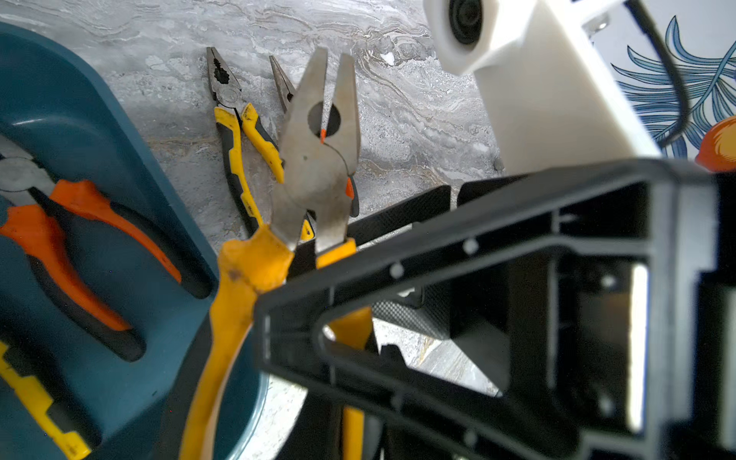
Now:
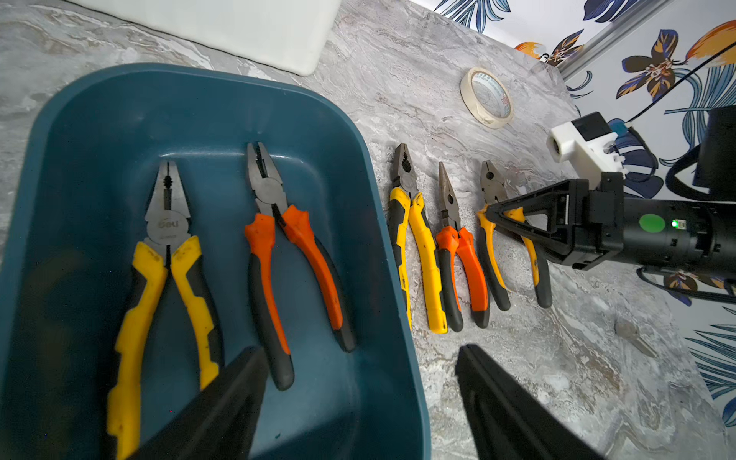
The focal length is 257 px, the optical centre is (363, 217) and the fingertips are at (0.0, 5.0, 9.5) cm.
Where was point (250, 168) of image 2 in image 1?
out of view
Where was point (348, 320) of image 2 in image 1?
[190, 271]
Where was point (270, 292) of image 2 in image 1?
[73, 284]
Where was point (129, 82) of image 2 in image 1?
out of view
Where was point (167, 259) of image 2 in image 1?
out of view
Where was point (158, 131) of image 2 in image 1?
out of view
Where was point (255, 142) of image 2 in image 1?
out of view
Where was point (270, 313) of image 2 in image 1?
[81, 306]
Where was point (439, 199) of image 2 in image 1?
[281, 102]
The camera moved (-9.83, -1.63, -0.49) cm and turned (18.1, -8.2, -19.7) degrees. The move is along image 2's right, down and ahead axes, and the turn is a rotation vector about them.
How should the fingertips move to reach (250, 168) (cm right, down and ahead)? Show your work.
Match in image 1: out of view, so can't triangulate
Estimated depth ≈ 19.1 cm
Right of the camera ≈ -8.3 cm
Down from the camera ≈ -3.4 cm
From the fingertips = (right, down, depth) - fingertips = (-8.3, -3.4, 19.1) - (0.0, 5.0, 9.5) = (-8.3, -8.4, 9.6) cm
Would closing now pinch that exact spot? no
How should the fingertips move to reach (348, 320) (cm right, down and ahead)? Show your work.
Match in image 1: (190, 271)
Lens distortion: small
Without the rotation = (190, 271) rotated by (-18.1, 8.2, 19.7) degrees = (206, 295)
Shift in x = 206 - 348 = -142 px
Pixels from centre = 206 - 363 = -157 px
Depth = (focal length * move right - pixels from centre * move ahead) / shift = (257 * (-9.83) - (-157) * (-0.49)) / (-142) = (-2526.31 - 76.93) / (-142) = -2603.24 / (-142) = 18.3 cm
Right of the camera ≈ -1.0 cm
Down from the camera ≈ 6.9 cm
From the fingertips = (right, down, depth) - fingertips = (-1.0, 6.9, 18.3) - (0.0, 5.0, 9.5) = (-1.0, 1.9, 8.8) cm
Would closing now pinch that exact spot? no
